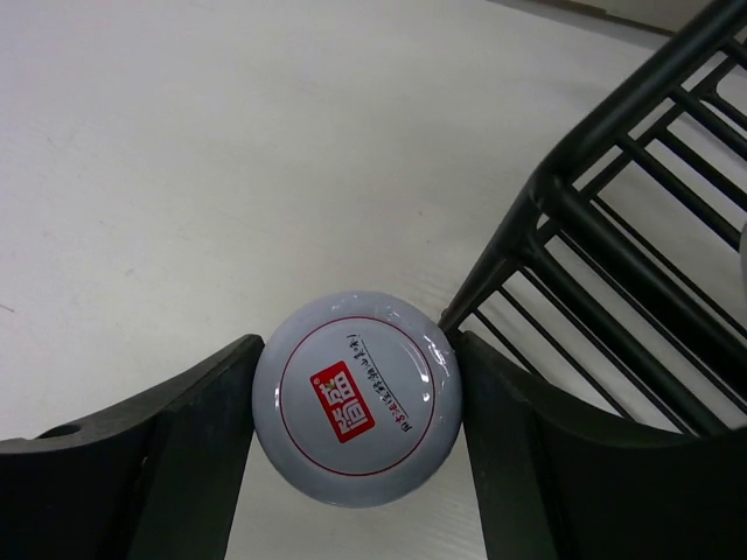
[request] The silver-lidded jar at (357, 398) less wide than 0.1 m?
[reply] Yes.
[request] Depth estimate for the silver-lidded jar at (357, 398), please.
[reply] Roughly 0.123 m.
